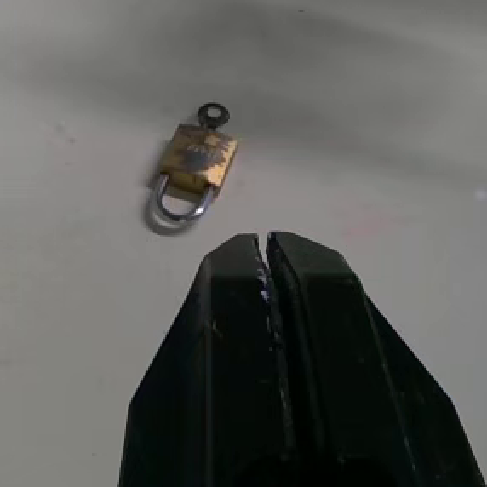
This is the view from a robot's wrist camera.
**Question:** Does the brass padlock fit in 0.01m of space side to side? Return a boolean.
**Answer:** False

